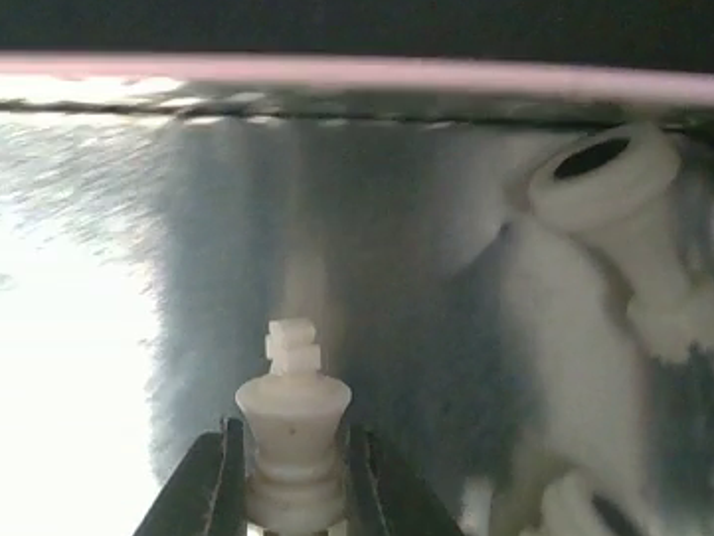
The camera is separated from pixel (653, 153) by 93 millimetres.
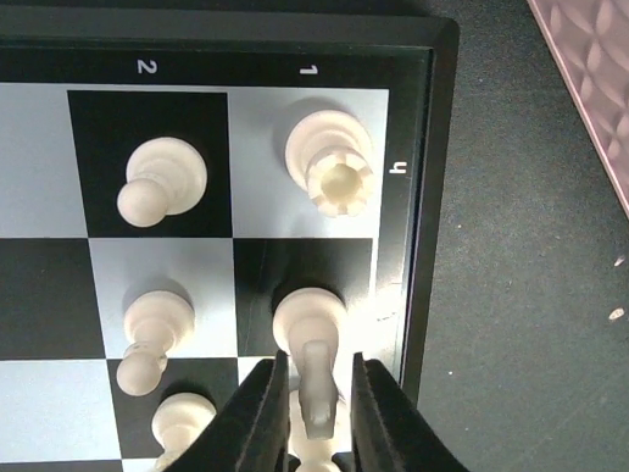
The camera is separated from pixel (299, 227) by 106 millimetres.
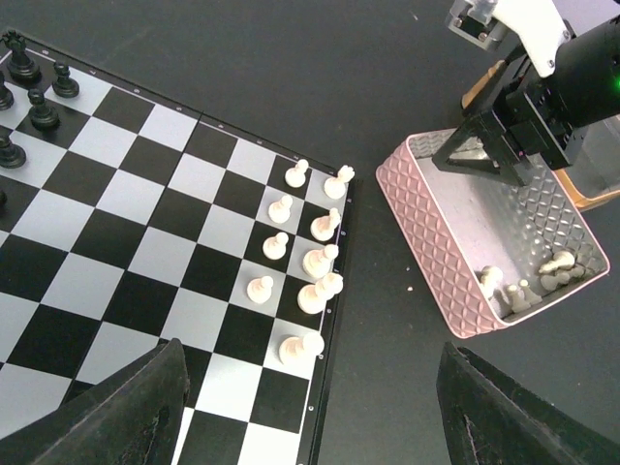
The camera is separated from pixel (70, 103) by 255 millimetres.
